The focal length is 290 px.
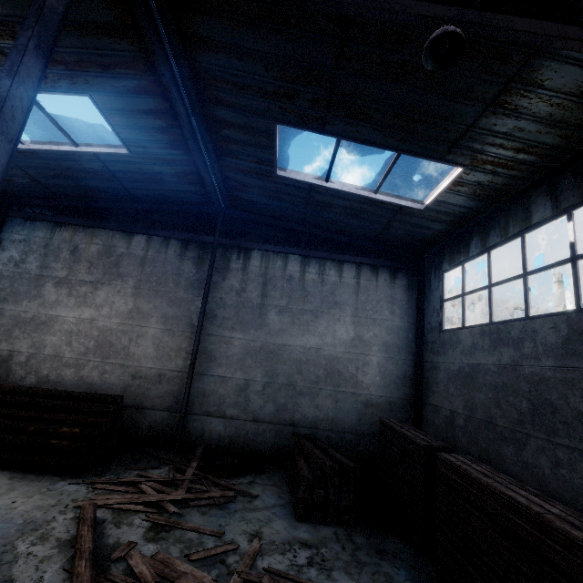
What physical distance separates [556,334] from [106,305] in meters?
12.6

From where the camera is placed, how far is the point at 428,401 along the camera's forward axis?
9.69 meters

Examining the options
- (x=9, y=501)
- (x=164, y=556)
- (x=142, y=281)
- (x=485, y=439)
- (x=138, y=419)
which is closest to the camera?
(x=164, y=556)

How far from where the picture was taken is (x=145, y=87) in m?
6.29

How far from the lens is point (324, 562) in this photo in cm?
513

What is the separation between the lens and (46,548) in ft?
15.2

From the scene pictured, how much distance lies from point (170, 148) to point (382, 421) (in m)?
9.77

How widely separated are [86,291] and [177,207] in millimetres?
4454

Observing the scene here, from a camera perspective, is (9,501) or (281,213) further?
(281,213)

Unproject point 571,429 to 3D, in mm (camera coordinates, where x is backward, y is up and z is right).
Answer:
(-5039, -2386, 4842)

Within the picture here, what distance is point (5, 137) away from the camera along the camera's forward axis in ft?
8.84

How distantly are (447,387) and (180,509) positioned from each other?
303 inches

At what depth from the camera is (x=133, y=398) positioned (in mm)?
9750

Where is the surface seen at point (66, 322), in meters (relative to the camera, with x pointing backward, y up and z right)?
(-10.16, -1.06, -7.83)

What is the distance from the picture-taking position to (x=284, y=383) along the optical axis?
10.1m

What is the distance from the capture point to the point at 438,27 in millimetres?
3273

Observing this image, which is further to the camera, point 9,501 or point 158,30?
point 9,501

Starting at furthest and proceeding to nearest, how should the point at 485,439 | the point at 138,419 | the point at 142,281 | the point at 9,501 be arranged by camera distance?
the point at 142,281, the point at 138,419, the point at 485,439, the point at 9,501

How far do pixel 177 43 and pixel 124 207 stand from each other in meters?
7.22

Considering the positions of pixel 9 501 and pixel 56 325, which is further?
pixel 56 325

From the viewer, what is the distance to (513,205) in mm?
7066

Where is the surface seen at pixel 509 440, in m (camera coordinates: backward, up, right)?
(-6.29, -3.21, 4.70)

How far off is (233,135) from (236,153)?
69 centimetres
